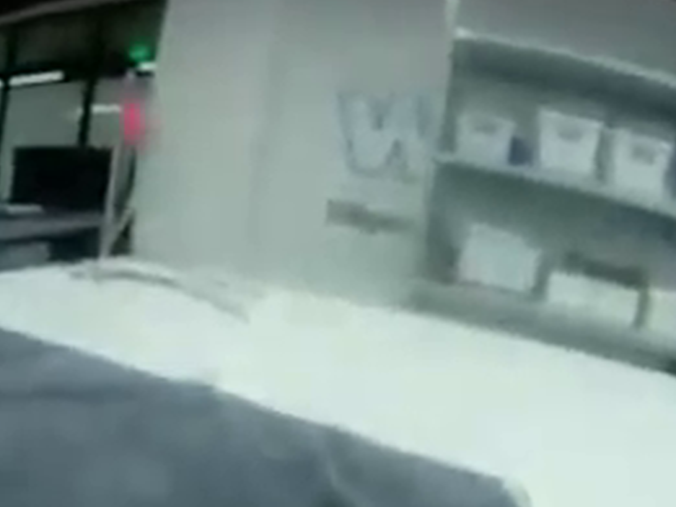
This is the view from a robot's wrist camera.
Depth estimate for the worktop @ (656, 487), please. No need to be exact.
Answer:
48 centimeters
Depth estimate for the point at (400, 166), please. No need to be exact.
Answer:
295 centimeters
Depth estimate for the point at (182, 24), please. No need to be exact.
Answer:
301 centimeters
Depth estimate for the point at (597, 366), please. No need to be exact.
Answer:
104 centimeters
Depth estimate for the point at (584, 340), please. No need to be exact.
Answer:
264 centimeters
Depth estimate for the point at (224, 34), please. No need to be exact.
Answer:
295 centimeters
